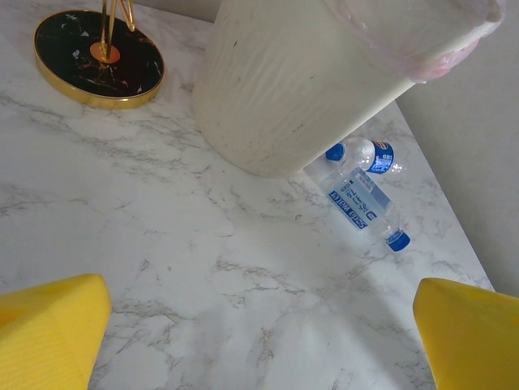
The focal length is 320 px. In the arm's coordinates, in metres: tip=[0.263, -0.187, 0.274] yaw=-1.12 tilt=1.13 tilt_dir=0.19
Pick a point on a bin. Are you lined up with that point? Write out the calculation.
Bin: pixel (300, 89)
Where the gripper would land if lowered vertically: (128, 353)
Offset right in the image ≈ 0.087 m
Offset up in the image ≈ 0.225 m
Image right, in the arm's axes = (cos(yaw), sin(yaw)) = (cos(-1.12), sin(-1.12)) = (0.436, -0.900)
Image up, in the arm's axes = (-sin(yaw), cos(yaw)) = (0.900, 0.436)
Move = offset right × image right + offset up × image up = 0.087 × (0.436, -0.900) + 0.225 × (0.900, 0.436) = (0.240, 0.020) m
Goal = tip + move = (0.263, -0.187) + (0.240, 0.020) = (0.503, -0.167) m
Length of the move = √(0.240² + 0.020²) = 0.241 m
Lined up (within 0.02 m)? 0.241 ≥ 0.02, so no
